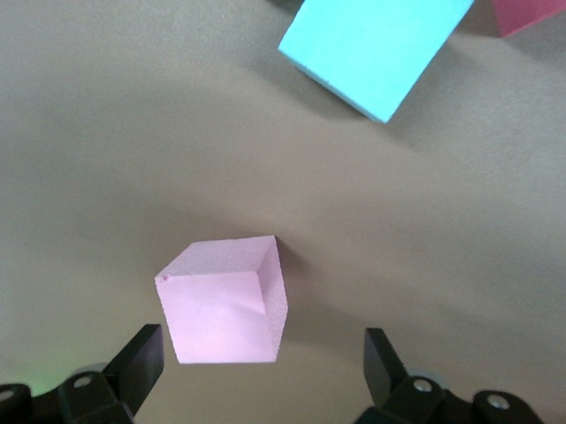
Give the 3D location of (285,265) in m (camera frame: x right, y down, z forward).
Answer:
(0.000, 0.036, 0.248)

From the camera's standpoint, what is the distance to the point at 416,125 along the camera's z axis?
0.209 metres

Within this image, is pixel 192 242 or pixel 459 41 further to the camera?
pixel 192 242

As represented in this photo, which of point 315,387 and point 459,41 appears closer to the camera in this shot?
point 459,41

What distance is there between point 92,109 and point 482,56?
0.251 meters

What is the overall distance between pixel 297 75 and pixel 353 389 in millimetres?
236

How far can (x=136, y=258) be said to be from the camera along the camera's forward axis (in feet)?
0.868

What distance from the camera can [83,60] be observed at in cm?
22.8

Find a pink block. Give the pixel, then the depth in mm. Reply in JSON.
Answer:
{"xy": [226, 300], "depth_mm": 196}

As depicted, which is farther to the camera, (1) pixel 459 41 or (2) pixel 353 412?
(2) pixel 353 412

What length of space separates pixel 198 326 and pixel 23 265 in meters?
0.186

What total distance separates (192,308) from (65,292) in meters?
0.154

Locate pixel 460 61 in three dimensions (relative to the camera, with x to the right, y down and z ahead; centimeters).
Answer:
(10.1, -8.9, 19.6)

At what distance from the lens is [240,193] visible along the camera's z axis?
0.780 ft

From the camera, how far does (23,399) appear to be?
9.6cm

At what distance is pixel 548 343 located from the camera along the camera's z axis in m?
0.235

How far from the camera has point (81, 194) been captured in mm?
256

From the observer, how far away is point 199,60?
21.7cm
